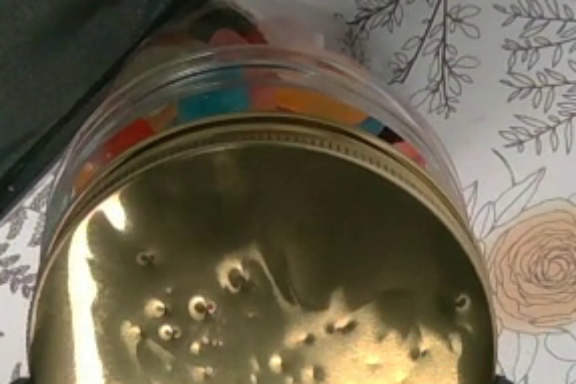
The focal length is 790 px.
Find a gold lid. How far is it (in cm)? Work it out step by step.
Position in the image: (261, 354)
Opposite edges: (36, 381), (481, 286)
Size in pixels = √((481 - 36)² + (381 - 286)²) = 455 px
Actual size ≈ 7.6 cm
Depth = focal length × actual size / size in pixels = 790 × 7.6 / 455 = 13.2 cm
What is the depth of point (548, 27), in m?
0.184
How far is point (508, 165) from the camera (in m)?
0.203
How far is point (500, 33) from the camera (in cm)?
18.5
